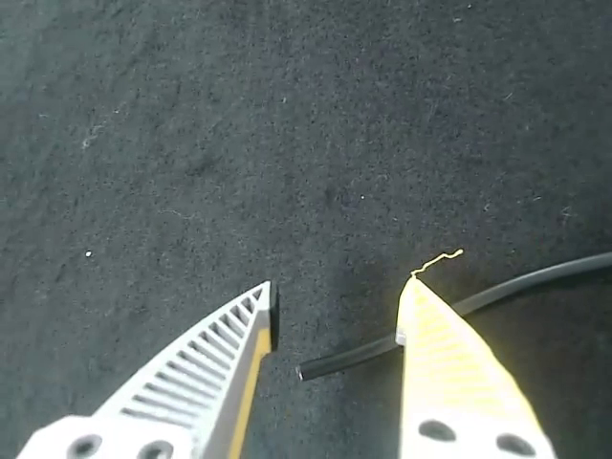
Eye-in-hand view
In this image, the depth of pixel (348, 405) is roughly 6.0 inches.
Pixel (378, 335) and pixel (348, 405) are 1.0 inches apart.
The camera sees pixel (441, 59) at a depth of 6.6 inches.
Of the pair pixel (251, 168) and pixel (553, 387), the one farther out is pixel (251, 168).
